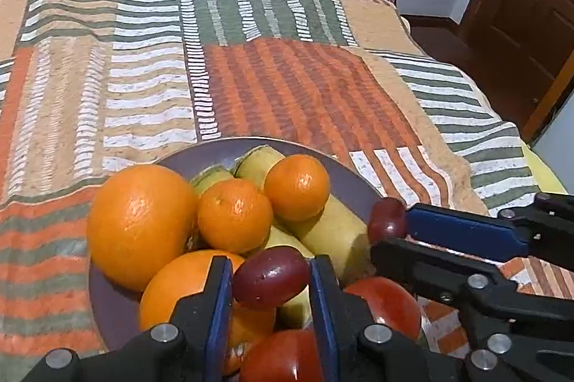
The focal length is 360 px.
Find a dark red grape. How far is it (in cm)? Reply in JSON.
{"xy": [271, 278], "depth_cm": 11.1}
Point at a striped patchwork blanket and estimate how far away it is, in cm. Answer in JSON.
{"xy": [71, 80], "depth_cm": 27.7}
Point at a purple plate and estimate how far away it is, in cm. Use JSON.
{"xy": [117, 306], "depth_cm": 17.3}
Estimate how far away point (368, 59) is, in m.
0.375
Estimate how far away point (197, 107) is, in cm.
28.9
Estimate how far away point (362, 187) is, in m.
0.240
